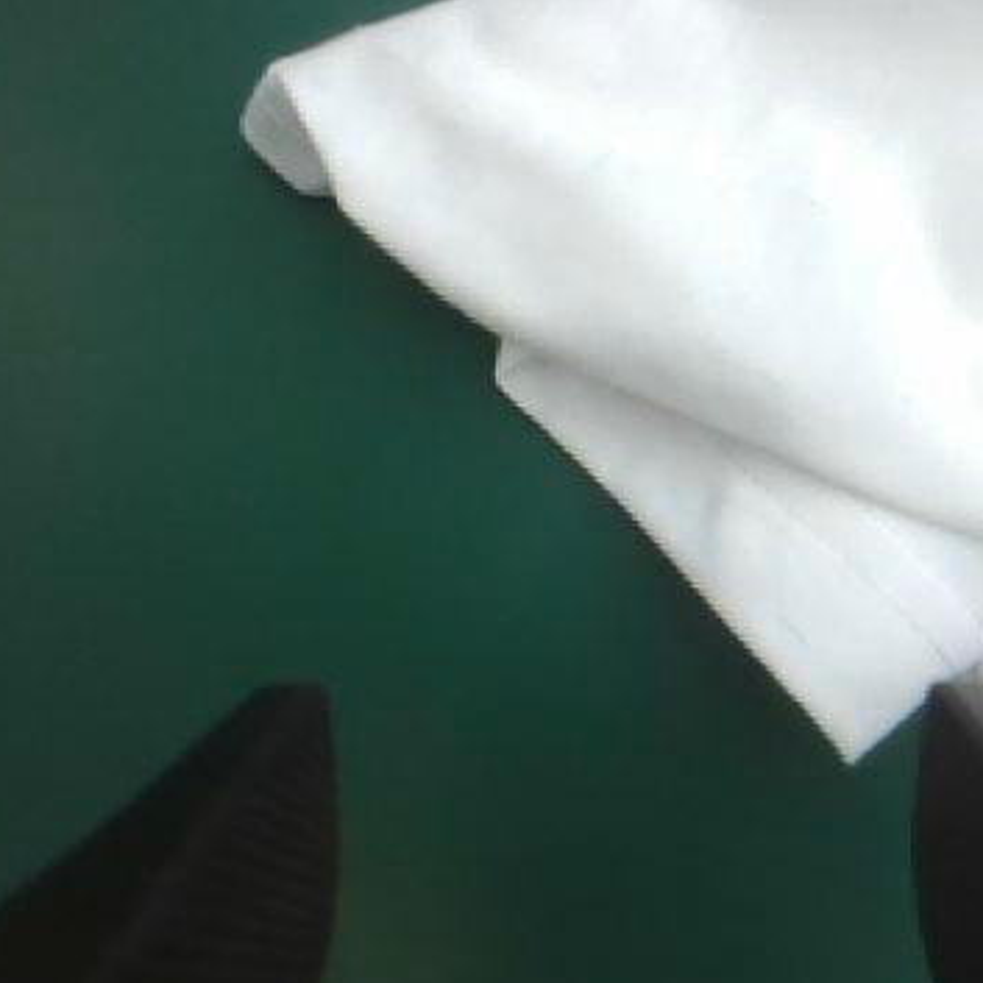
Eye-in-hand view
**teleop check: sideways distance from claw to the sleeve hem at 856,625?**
Right 0.028 meters.

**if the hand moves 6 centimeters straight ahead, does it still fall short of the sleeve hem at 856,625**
No.

